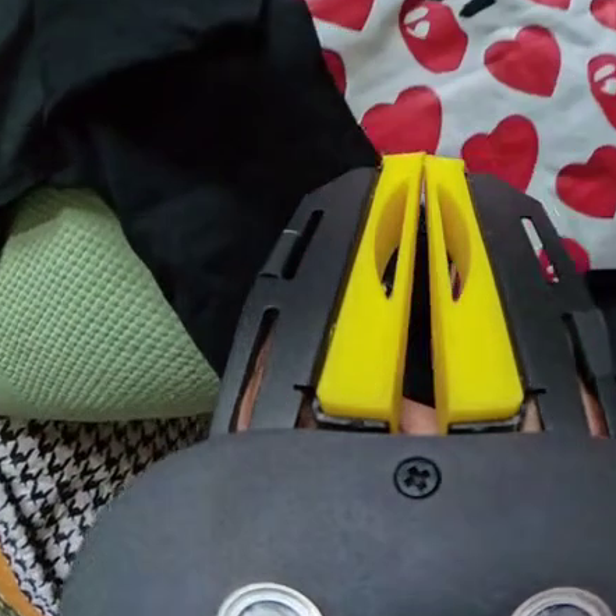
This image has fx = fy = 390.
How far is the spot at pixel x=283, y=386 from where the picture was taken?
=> Along the camera's viewing axis, the spot at pixel x=283, y=386 is 75 millimeters out.
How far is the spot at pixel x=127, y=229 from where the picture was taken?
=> Along the camera's viewing axis, the spot at pixel x=127, y=229 is 188 millimeters out.
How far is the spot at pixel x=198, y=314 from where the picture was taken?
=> Along the camera's viewing axis, the spot at pixel x=198, y=314 is 198 millimeters out.
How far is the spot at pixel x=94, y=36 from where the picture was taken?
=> Along the camera's viewing axis, the spot at pixel x=94, y=36 is 167 millimeters out.
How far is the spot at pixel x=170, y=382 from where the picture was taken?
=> Along the camera's viewing axis, the spot at pixel x=170, y=382 is 261 millimeters out.
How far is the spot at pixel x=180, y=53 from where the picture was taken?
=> Along the camera's viewing axis, the spot at pixel x=180, y=53 is 152 millimeters out.
